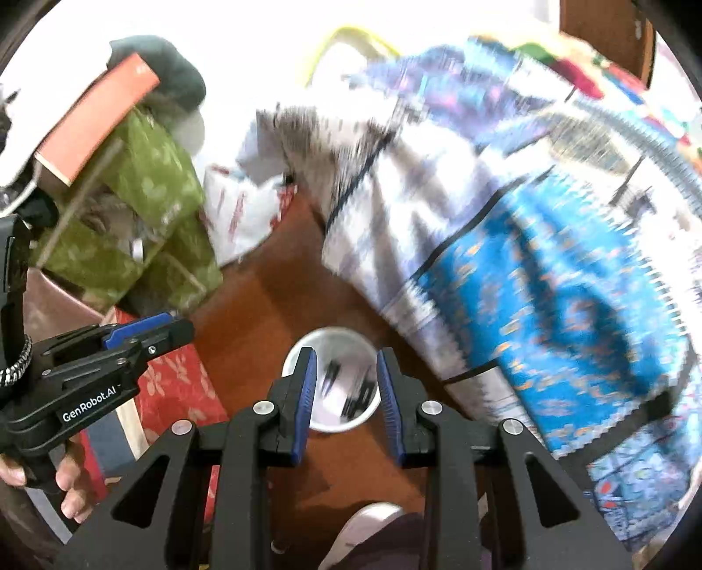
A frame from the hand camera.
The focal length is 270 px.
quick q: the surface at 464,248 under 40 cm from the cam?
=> Yes.
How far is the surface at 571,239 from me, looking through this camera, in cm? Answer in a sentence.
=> In camera coordinates, the surface at 571,239 has a depth of 16.6 cm.
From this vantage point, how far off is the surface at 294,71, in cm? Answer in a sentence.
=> The camera is separated from the surface at 294,71 by 76.8 cm.
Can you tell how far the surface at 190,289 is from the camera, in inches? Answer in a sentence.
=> The camera sees the surface at 190,289 at a depth of 30.4 in.
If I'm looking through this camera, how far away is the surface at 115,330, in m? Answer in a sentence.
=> The surface at 115,330 appears at a camera distance of 0.135 m.
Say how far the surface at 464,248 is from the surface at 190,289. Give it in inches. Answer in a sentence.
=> The surface at 464,248 and the surface at 190,289 are 31.9 in apart.
